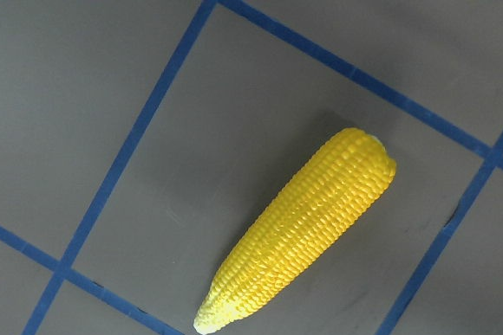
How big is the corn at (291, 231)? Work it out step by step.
Physical span ≈ 18.0 cm
Edge pixels: (197, 329), (379, 141)
Apparent span = √((379 − 197)² + (329 − 141)²) = 262 px
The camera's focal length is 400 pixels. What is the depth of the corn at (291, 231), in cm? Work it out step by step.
Depth = focal length × physical span / apparent span = 400 × 18.0 / 262 = 27.5 cm
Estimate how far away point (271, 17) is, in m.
0.292
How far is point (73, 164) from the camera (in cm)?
30.6
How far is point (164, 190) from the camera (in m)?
0.304
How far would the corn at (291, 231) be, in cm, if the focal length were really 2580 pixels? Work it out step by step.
Depth = focal length × physical span / apparent span = 2580 × 18.0 / 262 = 177.3 cm
